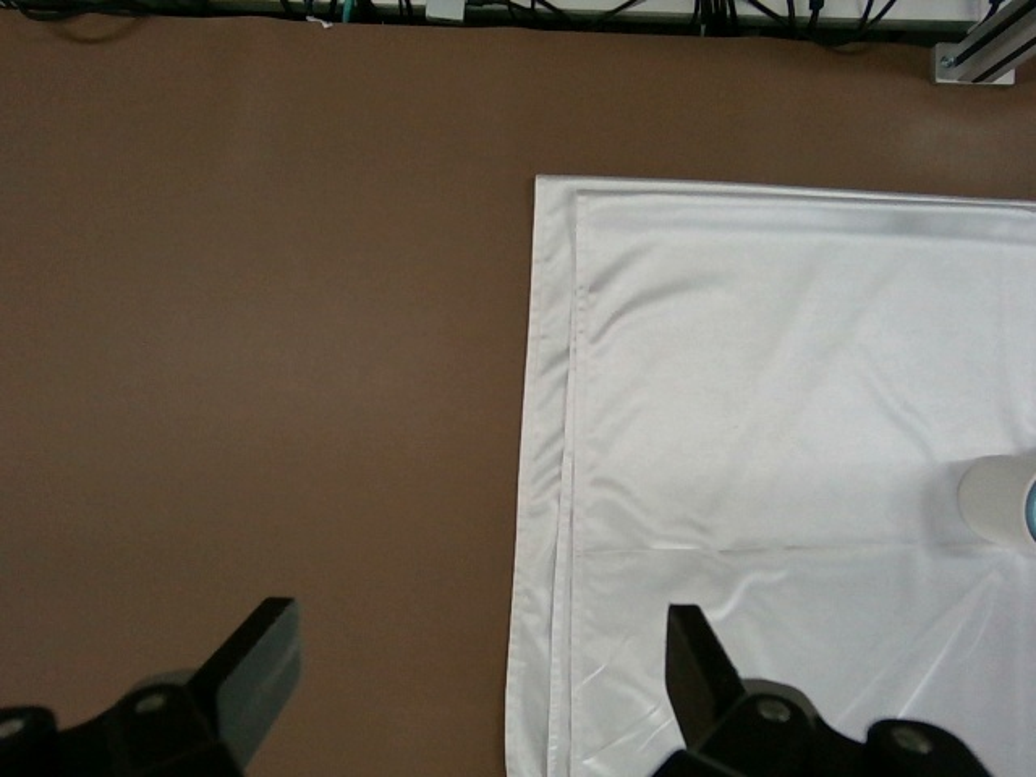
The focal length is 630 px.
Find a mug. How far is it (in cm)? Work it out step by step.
Location: (1001, 504)
Edge pixels: (996, 455), (996, 543)
Apparent span = 543 − 455 = 88 px
Real span ≈ 8.3 cm
Depth = focal length × real span / apparent span = 630 × 8.3 / 88 = 59.4 cm
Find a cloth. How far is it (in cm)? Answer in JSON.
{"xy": [777, 407], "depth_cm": 62.2}
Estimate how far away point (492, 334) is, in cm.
62.0
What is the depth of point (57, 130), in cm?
61.9
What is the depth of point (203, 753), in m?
0.086
